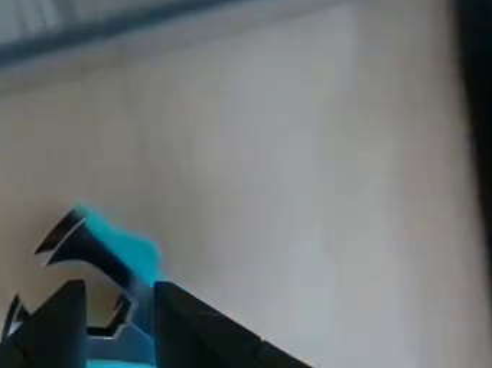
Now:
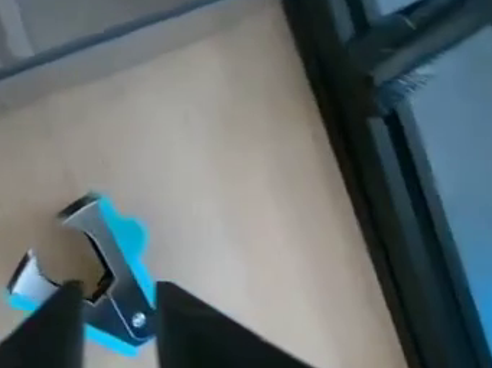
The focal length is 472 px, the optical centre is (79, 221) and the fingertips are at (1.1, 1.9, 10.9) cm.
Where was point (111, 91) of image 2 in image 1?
[202, 62]
